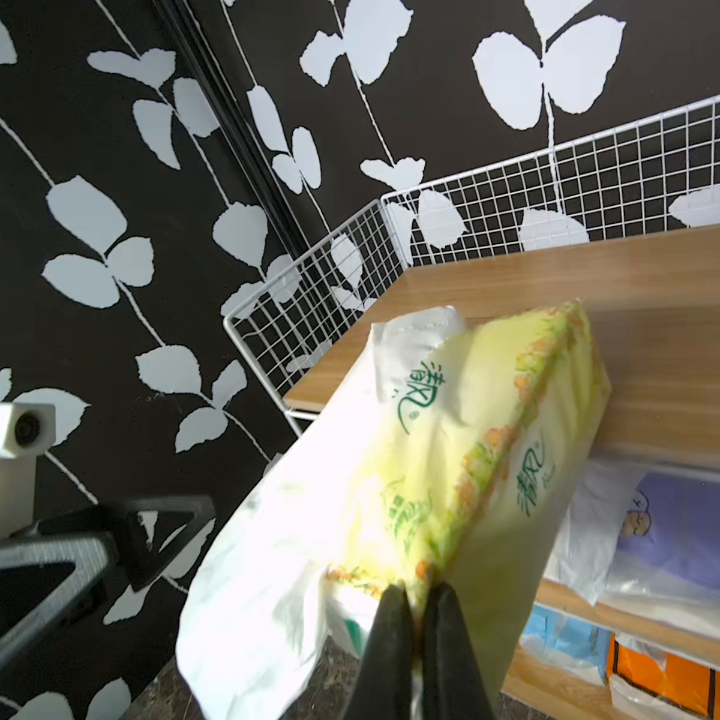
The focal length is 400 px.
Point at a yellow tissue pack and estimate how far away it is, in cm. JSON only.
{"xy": [464, 478], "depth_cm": 10.3}
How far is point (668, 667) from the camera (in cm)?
35.9
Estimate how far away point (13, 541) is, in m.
0.20
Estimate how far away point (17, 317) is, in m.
0.53
